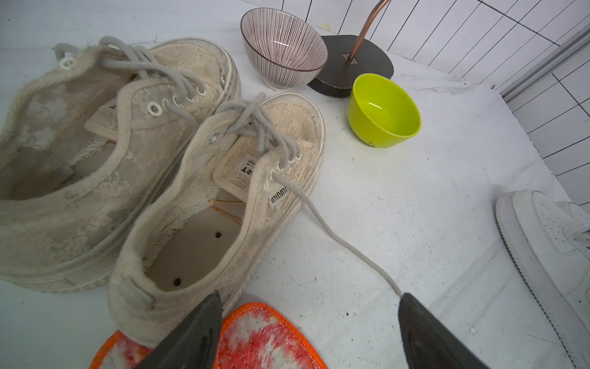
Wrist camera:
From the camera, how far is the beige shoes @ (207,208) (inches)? ~6.7 in
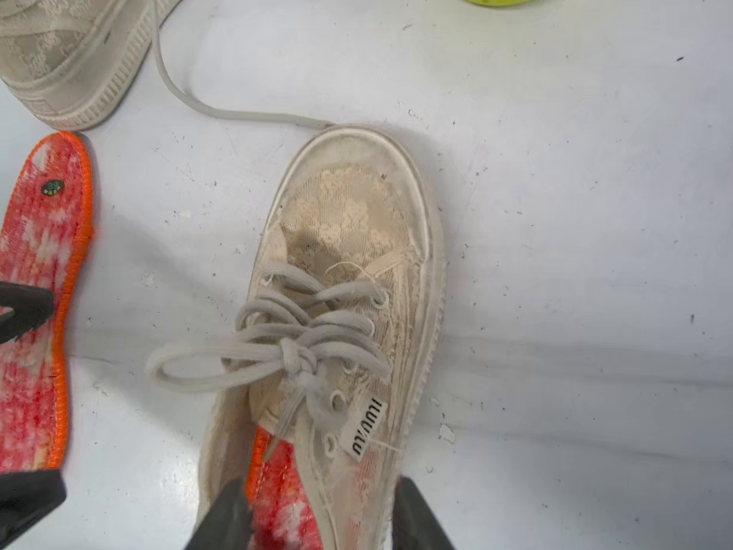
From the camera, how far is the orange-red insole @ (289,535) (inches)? ~6.5 in
